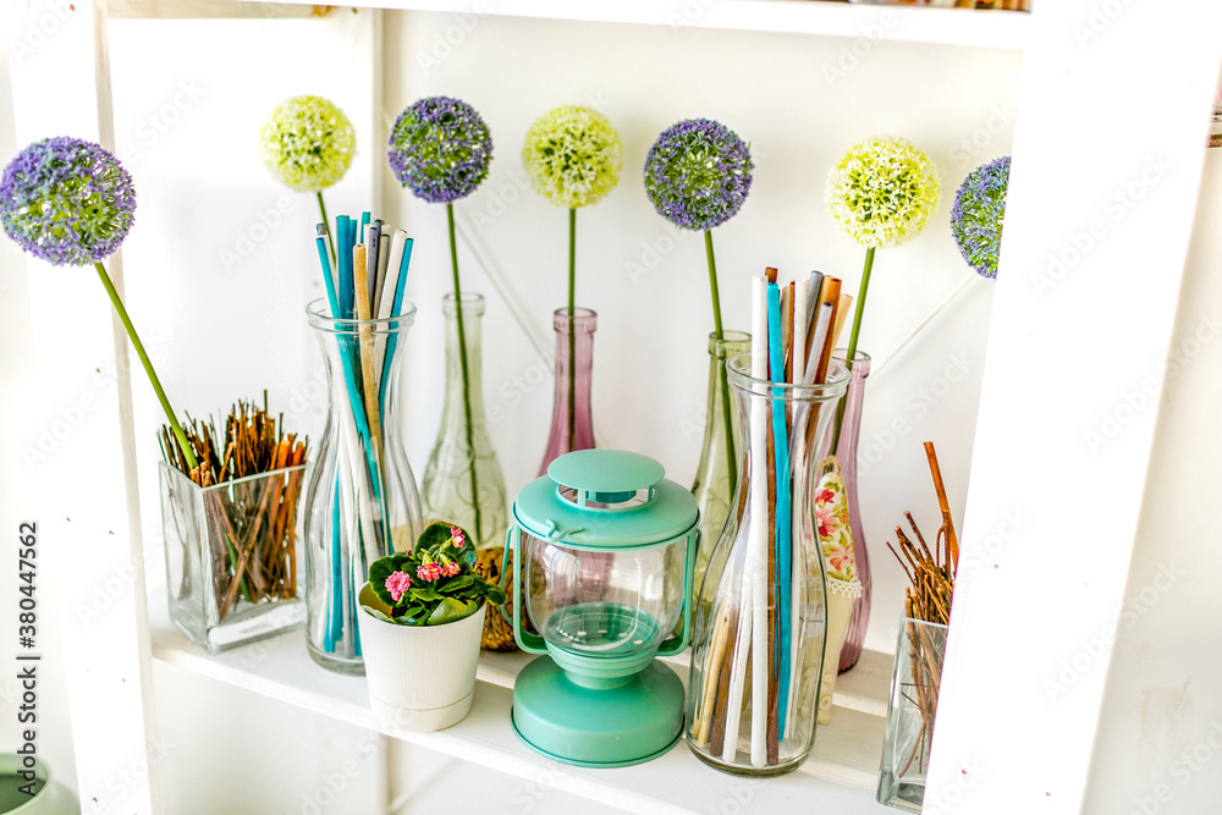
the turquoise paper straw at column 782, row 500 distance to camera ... 1.021 m
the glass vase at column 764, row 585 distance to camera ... 1.030 m
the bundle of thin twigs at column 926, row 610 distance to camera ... 1.030 m
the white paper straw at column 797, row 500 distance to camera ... 1.026 m
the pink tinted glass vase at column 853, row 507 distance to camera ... 1.139 m
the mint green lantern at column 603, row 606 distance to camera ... 1.100 m
